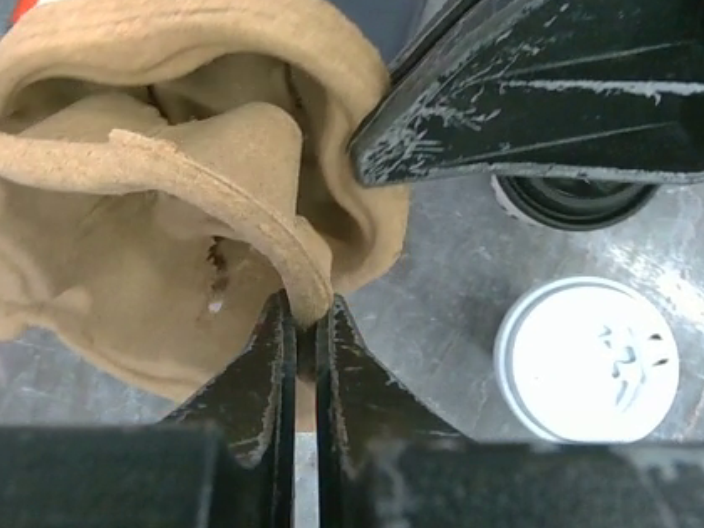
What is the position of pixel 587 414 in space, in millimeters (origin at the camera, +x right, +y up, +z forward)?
(117, -75, 337)

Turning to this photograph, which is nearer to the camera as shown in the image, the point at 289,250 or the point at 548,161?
the point at 289,250

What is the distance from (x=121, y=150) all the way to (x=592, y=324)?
0.285 meters

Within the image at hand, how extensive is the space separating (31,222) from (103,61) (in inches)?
1.82

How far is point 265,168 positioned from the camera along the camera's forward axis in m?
0.134

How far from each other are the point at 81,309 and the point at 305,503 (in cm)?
9.8

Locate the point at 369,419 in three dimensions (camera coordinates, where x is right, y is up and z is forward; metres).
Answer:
(0.002, -0.019, 0.081)

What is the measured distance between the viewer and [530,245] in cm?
44.5

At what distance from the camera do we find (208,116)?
167 mm

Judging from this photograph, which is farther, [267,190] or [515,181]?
[515,181]

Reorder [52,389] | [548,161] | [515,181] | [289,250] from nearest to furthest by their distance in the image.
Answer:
[289,250] → [548,161] → [515,181] → [52,389]

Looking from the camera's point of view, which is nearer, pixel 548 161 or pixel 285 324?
pixel 285 324

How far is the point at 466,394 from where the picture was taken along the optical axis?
44.3cm

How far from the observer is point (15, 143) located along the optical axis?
12.1 cm

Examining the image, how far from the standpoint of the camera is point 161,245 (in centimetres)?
17.6

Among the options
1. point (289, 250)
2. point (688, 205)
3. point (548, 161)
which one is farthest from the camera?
point (688, 205)

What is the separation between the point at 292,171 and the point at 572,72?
63 millimetres

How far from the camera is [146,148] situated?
0.361ft

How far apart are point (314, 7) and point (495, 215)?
33.0 centimetres

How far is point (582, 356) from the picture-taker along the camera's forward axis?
340mm

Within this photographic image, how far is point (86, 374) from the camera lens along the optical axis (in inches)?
18.32

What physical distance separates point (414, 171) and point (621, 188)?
0.649ft

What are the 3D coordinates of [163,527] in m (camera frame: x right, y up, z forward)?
(-0.009, -0.012, 0.031)
